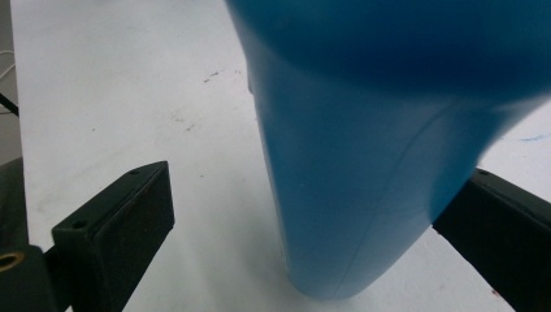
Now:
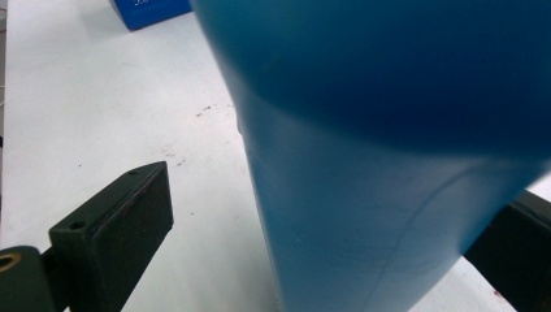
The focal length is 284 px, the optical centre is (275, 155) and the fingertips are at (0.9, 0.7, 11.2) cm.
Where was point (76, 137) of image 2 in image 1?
[87, 101]
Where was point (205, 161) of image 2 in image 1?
[214, 127]
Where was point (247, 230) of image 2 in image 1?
[254, 192]
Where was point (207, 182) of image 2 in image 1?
[216, 146]
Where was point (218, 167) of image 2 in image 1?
[227, 132]
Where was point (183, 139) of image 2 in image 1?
[192, 105]
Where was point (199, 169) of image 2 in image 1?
[208, 134]
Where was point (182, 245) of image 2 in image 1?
[193, 207]
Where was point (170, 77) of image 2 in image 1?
[177, 42]
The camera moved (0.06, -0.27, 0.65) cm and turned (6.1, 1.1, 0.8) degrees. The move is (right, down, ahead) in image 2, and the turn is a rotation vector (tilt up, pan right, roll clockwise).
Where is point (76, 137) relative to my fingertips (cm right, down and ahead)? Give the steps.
In image 1: (87, 101)
Lens distortion: small
Without the rotation = (87, 101) rotated by (-6.1, -1.1, -0.8) degrees = (81, 134)
Shift in x = 81 - 76 = 5 px, too small to triangulate
Depth by eye ≈ 23.7 cm
Right of the camera ≈ -16.8 cm
Down from the camera ≈ -1.6 cm
Offset = (right, down, depth) - fingertips = (-16.8, -1.6, 23.7) - (0.9, 0.7, 11.2) = (-17.7, -2.3, 12.5) cm
Between the fingers? no
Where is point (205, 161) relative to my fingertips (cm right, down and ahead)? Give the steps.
In image 1: (214, 127)
Lens distortion: small
Without the rotation = (214, 127) rotated by (-6.1, -1.1, -0.8) degrees = (208, 158)
Shift in x = 208 - 205 = 3 px, too small to triangulate
Depth by eye ≈ 21.3 cm
Right of the camera = (x - centre x) · depth / focal length = (205 - 275) · 21.3 / 284 = -5.2 cm
Down from the camera = (y - centre y) · depth / focal length = (161 - 155) · 21.3 / 284 = 0.5 cm
Offset = (right, down, depth) - fingertips = (-5.2, 0.5, 21.3) - (0.9, 0.7, 11.2) = (-6.1, -0.2, 10.1) cm
Between the fingers? no
